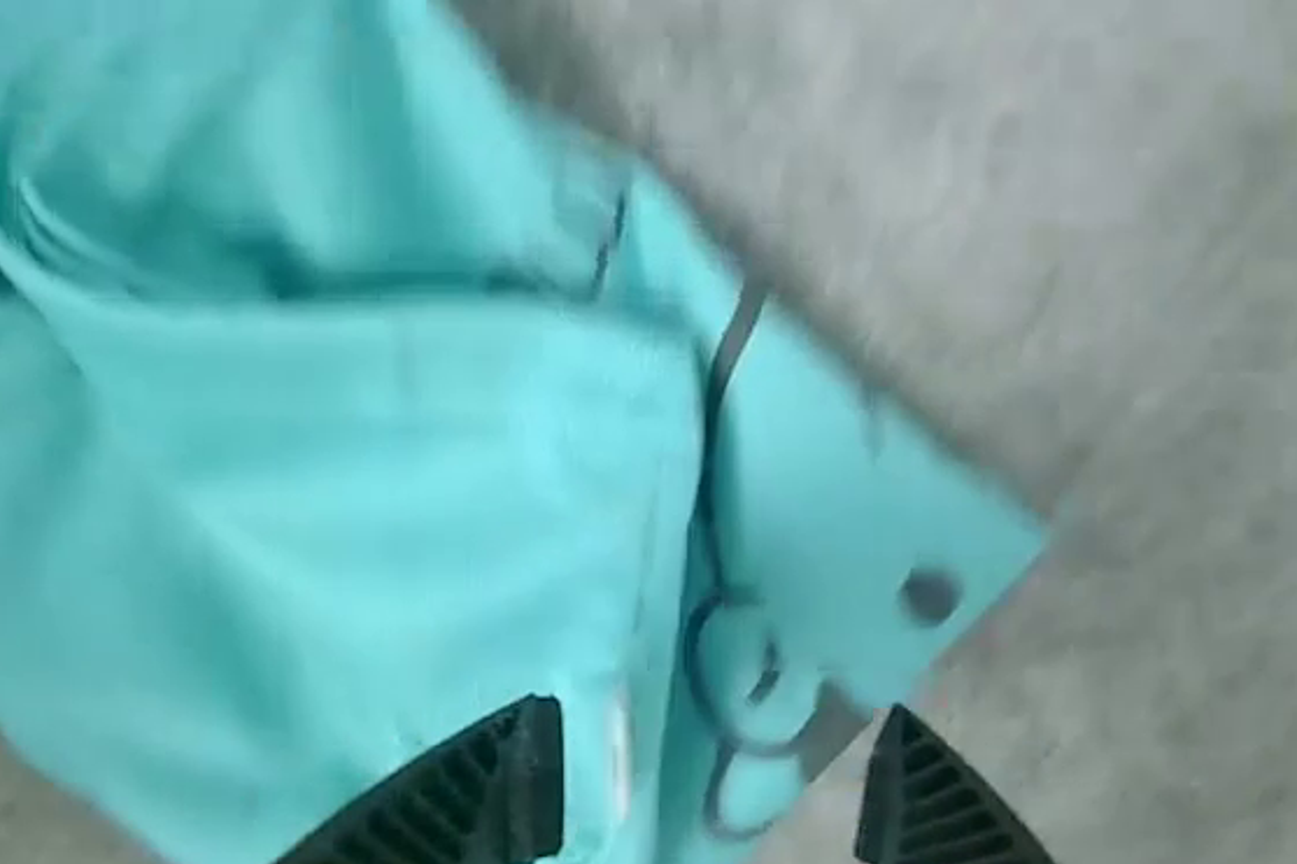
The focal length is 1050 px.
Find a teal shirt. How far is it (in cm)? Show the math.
Pixel: (336, 490)
Opposite edges: (54, 776), (574, 124)
Size in pixels = √((574 − 54)² + (776 − 124)²) = 834 px
Physical size ≈ 13.4 cm
Distance = focal length × physical size / size in pixels = 1050 × 13.4 / 834 = 16.9 cm
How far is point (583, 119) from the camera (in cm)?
16.1
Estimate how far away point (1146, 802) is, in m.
0.196
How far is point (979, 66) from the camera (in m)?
0.159
